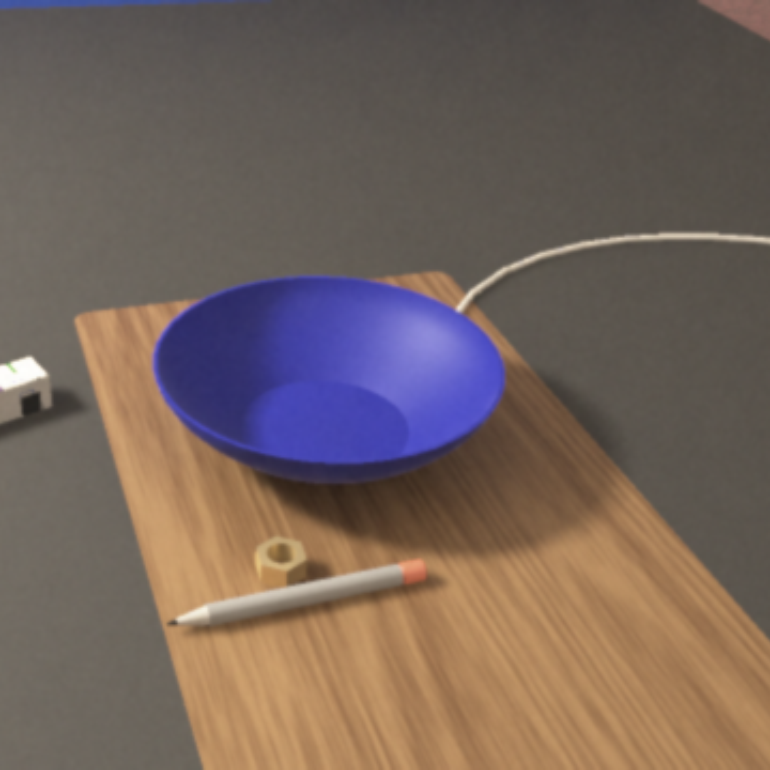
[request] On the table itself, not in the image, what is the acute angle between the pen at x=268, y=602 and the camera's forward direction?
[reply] Around 64 degrees.
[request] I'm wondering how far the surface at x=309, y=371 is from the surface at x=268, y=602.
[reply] Around 7.0 in.
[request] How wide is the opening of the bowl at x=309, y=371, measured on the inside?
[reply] Around 6.4 in.
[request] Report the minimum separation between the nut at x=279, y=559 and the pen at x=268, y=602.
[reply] Around 0.2 in.
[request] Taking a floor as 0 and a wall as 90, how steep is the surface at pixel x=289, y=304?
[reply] Around 53 degrees.
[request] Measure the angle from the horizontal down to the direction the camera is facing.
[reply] Around 33 degrees.
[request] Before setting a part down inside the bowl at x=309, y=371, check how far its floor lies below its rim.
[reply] Around 1.6 in.
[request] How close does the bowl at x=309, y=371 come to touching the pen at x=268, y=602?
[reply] Around 1.5 in.
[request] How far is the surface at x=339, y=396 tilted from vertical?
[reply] Around 90 degrees.
